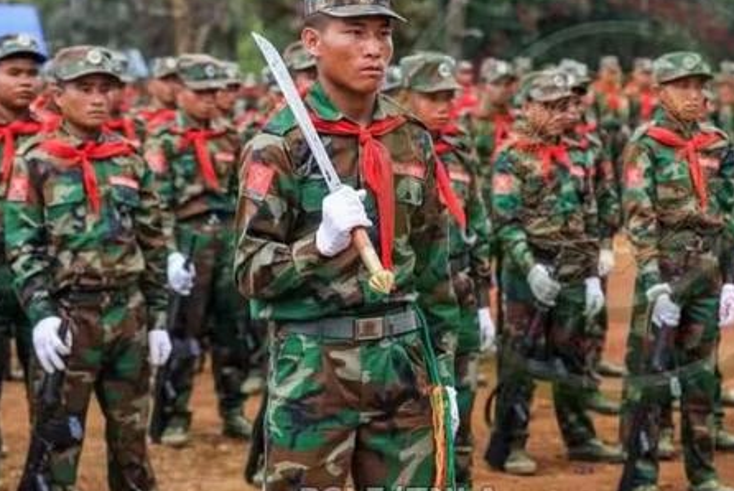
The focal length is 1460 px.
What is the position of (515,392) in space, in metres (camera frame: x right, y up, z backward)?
(0.93, -0.92, -9.11)

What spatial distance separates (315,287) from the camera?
476 cm

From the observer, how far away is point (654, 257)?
7937 millimetres

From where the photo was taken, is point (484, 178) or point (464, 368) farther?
point (484, 178)

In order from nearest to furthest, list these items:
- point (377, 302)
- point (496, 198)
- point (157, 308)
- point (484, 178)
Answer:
point (377, 302), point (157, 308), point (496, 198), point (484, 178)

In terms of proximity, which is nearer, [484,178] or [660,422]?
[660,422]

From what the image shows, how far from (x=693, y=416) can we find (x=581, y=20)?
49.4 ft

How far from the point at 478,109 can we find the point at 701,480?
6.52 meters

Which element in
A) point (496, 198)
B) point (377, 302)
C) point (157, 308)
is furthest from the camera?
point (496, 198)

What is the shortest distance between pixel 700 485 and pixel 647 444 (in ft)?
1.46

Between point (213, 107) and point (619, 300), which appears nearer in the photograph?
point (213, 107)

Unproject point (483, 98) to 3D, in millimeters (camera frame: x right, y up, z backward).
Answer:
(1125, 1428, -14133)

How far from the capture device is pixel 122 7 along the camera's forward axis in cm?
4331

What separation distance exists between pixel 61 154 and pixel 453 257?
2.17 meters

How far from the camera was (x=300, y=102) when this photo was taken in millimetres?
4675

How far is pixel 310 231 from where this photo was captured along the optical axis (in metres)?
4.83

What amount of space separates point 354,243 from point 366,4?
0.79m

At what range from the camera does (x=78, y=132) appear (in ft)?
22.9

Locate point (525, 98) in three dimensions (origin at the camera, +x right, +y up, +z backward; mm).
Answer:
(1006, 933, -9231)

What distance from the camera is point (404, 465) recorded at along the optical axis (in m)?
4.90

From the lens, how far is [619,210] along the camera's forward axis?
10.6 m

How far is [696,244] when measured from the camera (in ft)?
26.5

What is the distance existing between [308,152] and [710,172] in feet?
13.2
